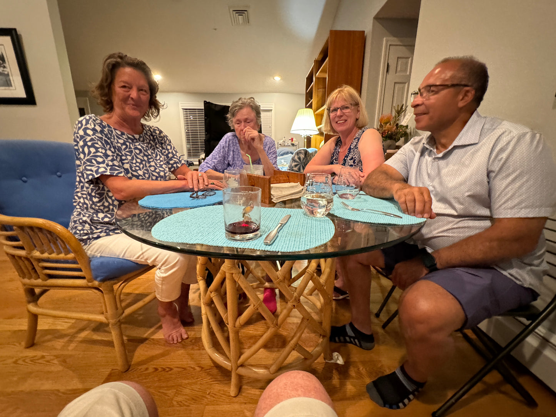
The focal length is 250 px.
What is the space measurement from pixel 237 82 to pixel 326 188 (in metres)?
7.01

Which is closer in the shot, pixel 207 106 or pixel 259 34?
pixel 207 106

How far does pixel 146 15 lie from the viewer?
442cm

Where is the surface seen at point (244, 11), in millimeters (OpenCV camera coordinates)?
(-579, -3367, 4254)

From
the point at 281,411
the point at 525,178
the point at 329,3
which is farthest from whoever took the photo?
the point at 329,3

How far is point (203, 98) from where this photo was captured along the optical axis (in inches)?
295

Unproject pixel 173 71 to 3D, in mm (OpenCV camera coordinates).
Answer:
(-2614, -3426, 6211)

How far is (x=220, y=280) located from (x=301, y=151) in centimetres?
214

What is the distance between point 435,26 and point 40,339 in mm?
3013

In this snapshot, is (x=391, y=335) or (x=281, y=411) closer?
(x=281, y=411)

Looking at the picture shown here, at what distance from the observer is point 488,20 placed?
128cm

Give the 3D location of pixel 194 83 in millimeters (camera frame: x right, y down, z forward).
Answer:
(-2297, -3419, 6809)

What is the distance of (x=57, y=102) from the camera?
2449mm

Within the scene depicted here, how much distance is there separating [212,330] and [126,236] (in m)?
0.67

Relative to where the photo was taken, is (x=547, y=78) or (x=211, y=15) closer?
(x=547, y=78)

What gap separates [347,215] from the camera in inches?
33.1

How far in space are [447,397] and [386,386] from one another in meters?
0.27

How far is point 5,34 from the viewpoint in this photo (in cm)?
221

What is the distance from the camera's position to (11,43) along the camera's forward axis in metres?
2.24

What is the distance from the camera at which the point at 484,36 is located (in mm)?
1308

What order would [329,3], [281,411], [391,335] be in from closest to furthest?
[281,411] < [391,335] < [329,3]

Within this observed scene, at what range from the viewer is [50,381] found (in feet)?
3.52

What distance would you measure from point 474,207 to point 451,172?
16 centimetres
